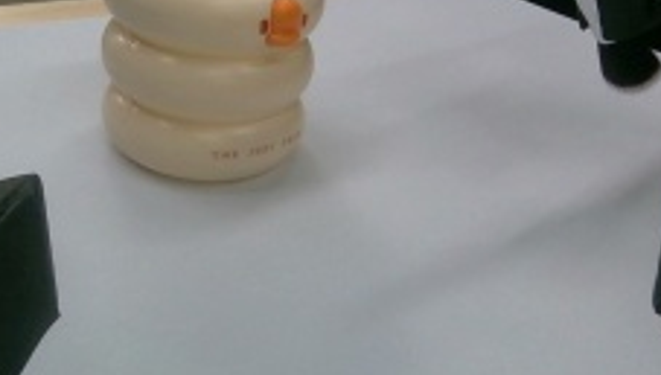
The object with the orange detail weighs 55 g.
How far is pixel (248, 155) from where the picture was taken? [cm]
About 29.3 cm.

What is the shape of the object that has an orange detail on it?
It looks like thick, rounded rings stacked on top of one another.

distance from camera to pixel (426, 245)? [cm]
About 29.1 cm from the camera.

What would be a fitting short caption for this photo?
Cream ringed object on a pale surface

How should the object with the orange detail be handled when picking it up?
Grip it gently around its sides and keep it upright, as it may be breakable.

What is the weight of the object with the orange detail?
55 g

